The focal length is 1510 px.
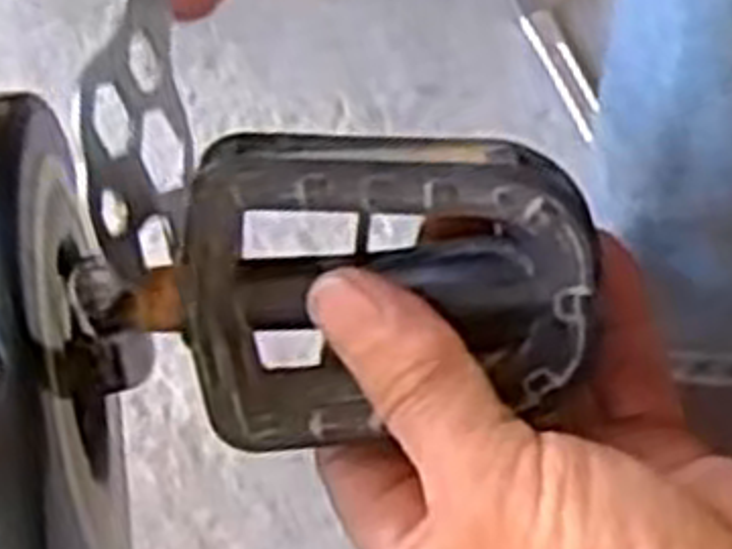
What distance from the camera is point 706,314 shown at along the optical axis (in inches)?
15.64

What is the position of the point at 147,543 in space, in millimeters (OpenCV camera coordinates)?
(-81, 99, 557)

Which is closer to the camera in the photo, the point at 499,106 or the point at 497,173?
the point at 497,173

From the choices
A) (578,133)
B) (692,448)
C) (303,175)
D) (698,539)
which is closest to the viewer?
(698,539)

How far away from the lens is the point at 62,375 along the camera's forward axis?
0.37m

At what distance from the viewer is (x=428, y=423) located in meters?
0.28

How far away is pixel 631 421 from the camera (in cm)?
33.4

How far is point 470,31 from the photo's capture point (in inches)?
24.58

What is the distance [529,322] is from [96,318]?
0.09 m

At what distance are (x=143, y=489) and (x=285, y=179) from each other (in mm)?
290

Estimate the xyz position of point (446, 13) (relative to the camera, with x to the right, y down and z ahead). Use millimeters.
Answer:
(33, -108, 626)

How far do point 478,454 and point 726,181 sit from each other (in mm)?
94

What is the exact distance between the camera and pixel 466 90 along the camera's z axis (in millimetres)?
621

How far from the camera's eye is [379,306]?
296 mm

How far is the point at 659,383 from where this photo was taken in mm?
337

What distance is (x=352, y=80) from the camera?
62.6cm

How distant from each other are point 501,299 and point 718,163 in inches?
2.30

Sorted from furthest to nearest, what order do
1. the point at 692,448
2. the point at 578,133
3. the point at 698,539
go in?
the point at 578,133 > the point at 692,448 > the point at 698,539

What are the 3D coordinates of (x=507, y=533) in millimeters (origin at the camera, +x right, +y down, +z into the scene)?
(25, 46, 268)

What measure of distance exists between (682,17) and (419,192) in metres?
0.06

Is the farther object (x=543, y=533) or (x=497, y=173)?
(x=497, y=173)

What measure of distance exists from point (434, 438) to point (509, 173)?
0.05 meters

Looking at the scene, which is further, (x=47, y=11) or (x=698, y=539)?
(x=47, y=11)
